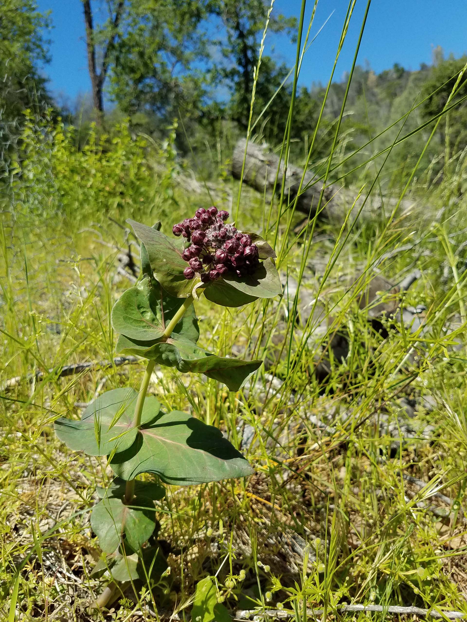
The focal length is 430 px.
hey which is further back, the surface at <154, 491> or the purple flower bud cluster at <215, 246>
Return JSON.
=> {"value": "surface at <154, 491>"}
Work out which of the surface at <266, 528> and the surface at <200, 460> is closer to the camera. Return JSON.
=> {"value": "surface at <200, 460>"}
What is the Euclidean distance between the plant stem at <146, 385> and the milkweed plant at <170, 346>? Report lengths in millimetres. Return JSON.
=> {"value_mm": 48}
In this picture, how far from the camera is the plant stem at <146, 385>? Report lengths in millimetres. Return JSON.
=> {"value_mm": 345}
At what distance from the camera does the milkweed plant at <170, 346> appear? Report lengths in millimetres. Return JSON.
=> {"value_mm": 320}
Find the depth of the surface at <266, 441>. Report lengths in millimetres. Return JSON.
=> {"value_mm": 457}
